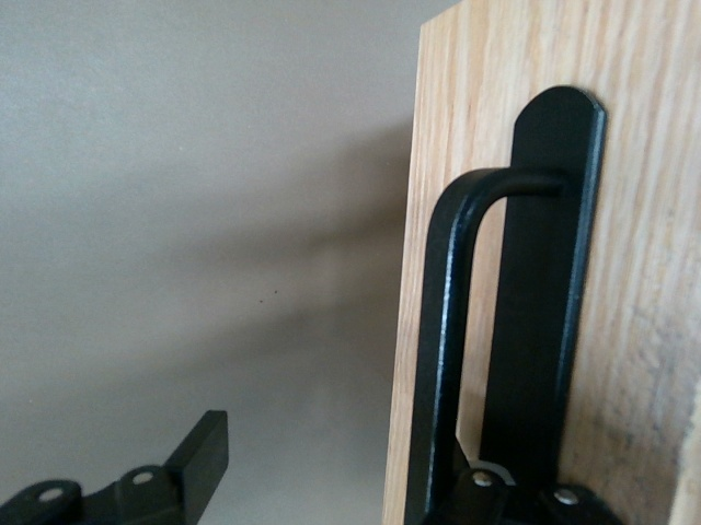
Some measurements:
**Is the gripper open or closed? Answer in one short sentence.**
The gripper is open, with a wide gap between its fingers.

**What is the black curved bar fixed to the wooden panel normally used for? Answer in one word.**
Pulling

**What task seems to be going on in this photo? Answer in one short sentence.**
The gripper seems to be opening or closing a wooden door by its handle.

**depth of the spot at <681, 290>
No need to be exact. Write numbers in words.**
Nine centimetres

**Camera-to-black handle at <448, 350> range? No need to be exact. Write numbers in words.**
Ten centimetres

